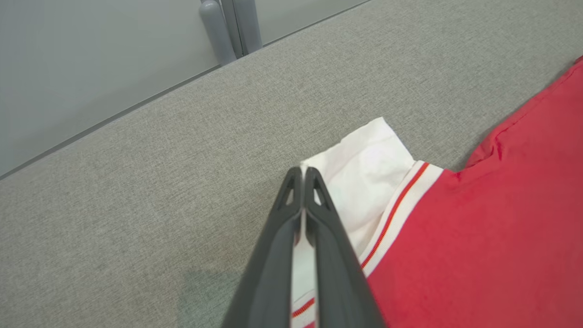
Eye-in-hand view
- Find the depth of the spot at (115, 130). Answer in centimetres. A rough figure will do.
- 22 centimetres
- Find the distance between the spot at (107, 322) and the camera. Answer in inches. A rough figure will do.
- 6 inches
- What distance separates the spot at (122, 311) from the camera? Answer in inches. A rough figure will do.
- 6 inches
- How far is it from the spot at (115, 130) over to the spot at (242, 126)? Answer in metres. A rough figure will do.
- 0.12 metres
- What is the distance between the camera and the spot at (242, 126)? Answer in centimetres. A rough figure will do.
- 21 centimetres
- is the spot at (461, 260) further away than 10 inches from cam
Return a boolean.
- False
